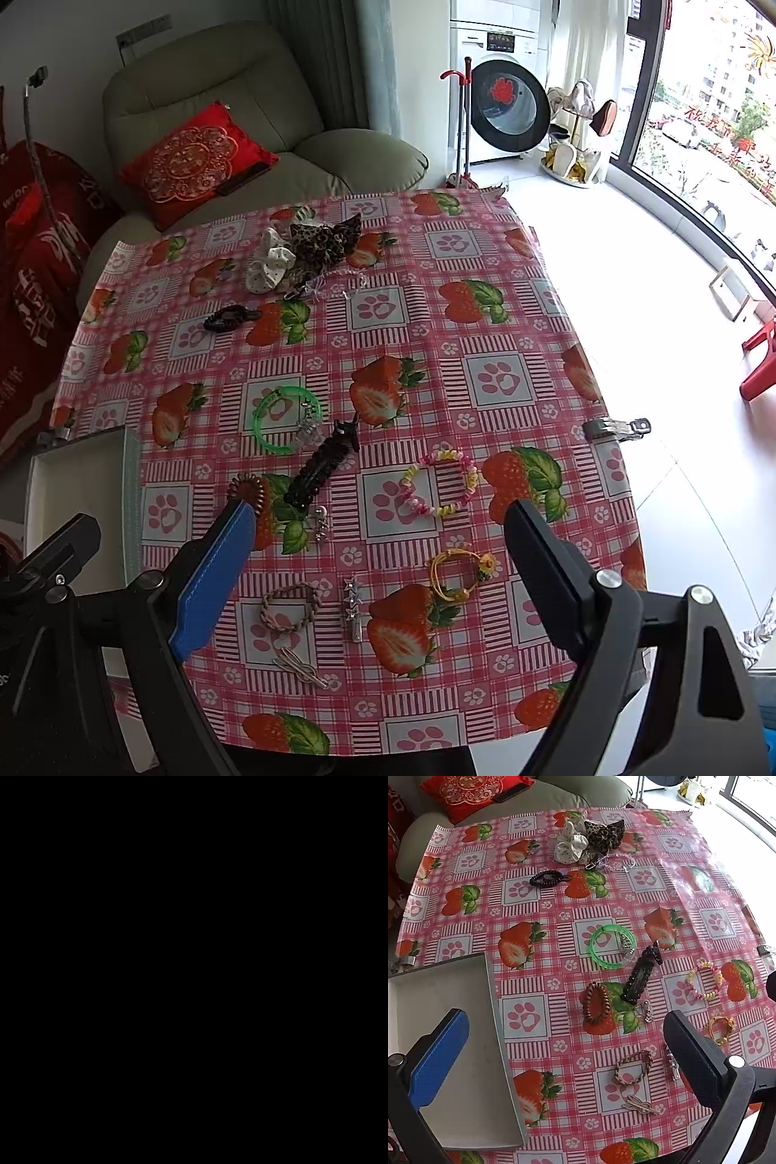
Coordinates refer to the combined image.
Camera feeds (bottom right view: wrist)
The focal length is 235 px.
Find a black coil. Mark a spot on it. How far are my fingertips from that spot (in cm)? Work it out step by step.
Where the fingertips would meet: at (564, 1006), depth ≈ 13.1 cm
Black coil: at (547, 879), depth ≈ 46.4 cm
Forward = object depth - fingertip depth = 46.4 - 13.1 = 33.3 cm
Right of the fingertips ≈ -3.7 cm
Down from the fingertips ≈ -16.8 cm
Distance = √(forward² + right² + down²) = √(33.3² + (-3.7)² + (-16.8)²) = 37.5 cm
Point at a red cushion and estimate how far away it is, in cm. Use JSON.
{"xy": [473, 780], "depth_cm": 82.2}
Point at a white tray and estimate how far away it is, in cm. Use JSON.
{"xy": [437, 987], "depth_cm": 36.5}
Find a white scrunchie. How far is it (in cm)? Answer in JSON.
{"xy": [570, 847], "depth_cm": 47.4}
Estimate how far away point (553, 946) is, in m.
0.402
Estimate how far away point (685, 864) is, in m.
0.495
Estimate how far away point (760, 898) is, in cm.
117.4
